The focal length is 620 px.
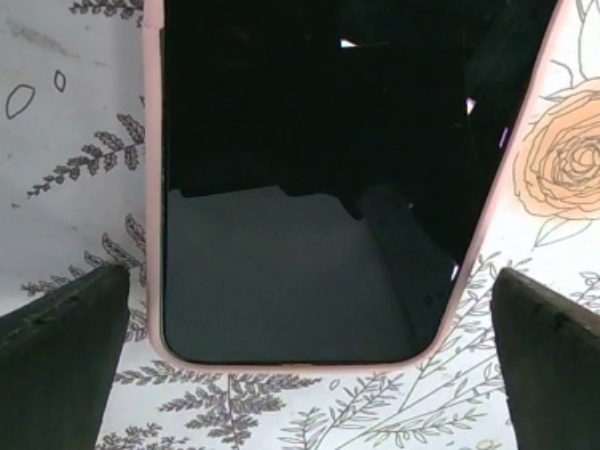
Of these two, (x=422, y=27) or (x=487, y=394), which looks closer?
(x=422, y=27)

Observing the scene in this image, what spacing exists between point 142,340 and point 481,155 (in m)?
0.099

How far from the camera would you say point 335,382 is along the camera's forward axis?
190 mm

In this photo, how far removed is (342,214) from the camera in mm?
137

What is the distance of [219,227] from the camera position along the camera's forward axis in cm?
13.5

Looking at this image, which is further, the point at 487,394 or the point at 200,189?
the point at 487,394

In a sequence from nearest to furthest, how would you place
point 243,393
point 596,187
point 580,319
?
point 580,319 → point 596,187 → point 243,393

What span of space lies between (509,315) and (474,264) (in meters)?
0.034

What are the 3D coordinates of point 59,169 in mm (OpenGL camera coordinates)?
(-51, 12, -132)

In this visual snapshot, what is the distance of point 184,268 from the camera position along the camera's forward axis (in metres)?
0.141

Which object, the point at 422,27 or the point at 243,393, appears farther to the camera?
the point at 243,393

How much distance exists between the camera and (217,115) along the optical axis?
11.9 cm

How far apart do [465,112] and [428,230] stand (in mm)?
30

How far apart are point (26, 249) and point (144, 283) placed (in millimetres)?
28

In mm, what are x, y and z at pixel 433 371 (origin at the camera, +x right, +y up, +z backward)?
(41, -45, -193)

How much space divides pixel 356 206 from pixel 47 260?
2.89 inches

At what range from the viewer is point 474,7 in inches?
4.42

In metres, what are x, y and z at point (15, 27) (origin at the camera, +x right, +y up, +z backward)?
(-0.052, 0.036, -0.113)

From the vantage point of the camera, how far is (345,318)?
157 millimetres

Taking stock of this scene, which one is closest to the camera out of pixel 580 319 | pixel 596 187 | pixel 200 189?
pixel 580 319

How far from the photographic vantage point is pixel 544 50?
4.71 inches

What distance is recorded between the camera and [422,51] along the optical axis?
0.116 metres
